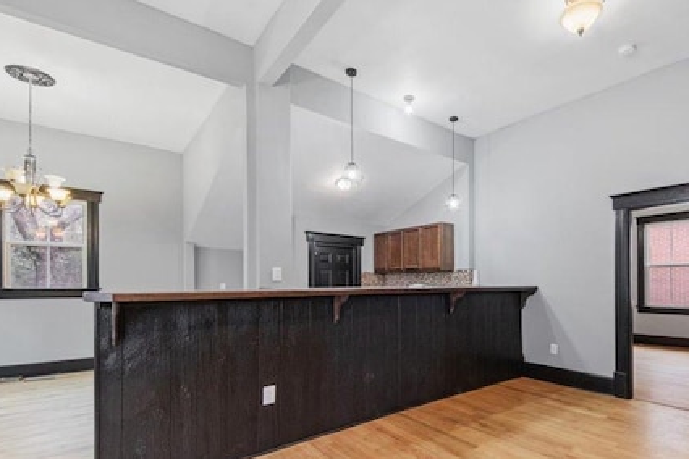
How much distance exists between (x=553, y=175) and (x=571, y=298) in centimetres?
147

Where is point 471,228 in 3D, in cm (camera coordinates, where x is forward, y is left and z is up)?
(543, -187, 0)

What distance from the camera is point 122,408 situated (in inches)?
88.8

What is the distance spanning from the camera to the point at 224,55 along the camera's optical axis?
3.69 metres

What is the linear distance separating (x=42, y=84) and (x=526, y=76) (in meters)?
4.91

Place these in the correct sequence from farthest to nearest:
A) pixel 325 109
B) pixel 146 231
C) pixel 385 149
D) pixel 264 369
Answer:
1. pixel 146 231
2. pixel 385 149
3. pixel 325 109
4. pixel 264 369

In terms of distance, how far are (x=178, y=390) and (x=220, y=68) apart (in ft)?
8.58

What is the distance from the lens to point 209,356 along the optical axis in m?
2.51

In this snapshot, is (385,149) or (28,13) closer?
(28,13)

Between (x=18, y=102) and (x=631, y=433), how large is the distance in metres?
6.92

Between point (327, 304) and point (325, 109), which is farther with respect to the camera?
point (325, 109)

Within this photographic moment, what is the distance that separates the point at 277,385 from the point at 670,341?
728 cm

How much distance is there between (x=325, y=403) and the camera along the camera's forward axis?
2.93 meters

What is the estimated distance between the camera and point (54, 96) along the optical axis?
194 inches

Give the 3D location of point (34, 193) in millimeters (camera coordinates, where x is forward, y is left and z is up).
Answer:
(4528, 3027, 319)

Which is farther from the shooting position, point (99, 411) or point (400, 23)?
point (400, 23)

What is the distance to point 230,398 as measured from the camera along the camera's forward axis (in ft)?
8.39

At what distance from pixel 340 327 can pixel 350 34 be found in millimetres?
2437

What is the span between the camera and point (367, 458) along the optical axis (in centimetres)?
245

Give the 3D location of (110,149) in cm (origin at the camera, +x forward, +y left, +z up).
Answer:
(616, 314, 106)

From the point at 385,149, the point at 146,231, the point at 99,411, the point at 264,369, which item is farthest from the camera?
the point at 146,231

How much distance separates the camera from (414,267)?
625 cm

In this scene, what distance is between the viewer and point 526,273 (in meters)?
4.58
